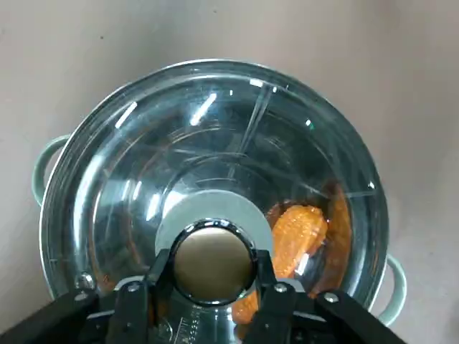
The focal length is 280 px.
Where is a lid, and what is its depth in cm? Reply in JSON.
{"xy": [230, 142], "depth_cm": 19.8}
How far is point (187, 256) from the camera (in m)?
0.133
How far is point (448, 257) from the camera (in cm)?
34.3
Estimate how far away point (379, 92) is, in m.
0.343
